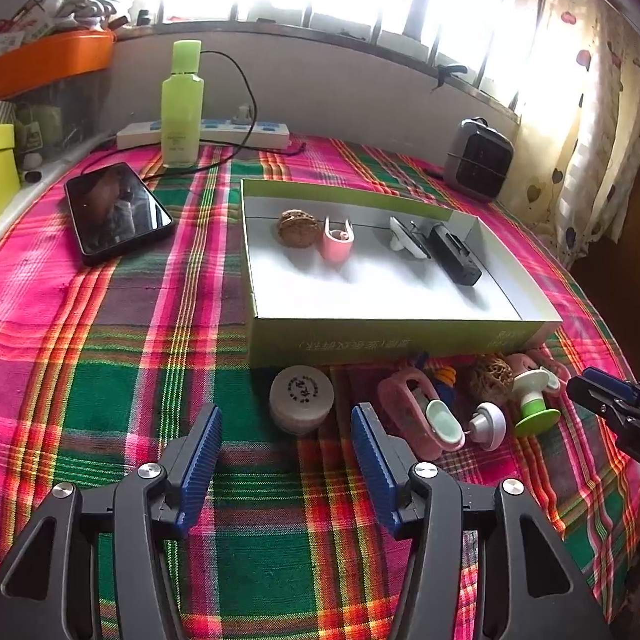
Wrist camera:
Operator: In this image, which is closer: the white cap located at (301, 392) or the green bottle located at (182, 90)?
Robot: white cap
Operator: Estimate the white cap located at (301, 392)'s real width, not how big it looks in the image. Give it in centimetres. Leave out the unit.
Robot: 2.6
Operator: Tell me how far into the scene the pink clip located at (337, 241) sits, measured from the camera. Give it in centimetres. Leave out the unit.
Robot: 20.3
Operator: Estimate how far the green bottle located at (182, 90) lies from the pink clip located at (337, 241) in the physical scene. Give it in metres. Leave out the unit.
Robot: 0.241
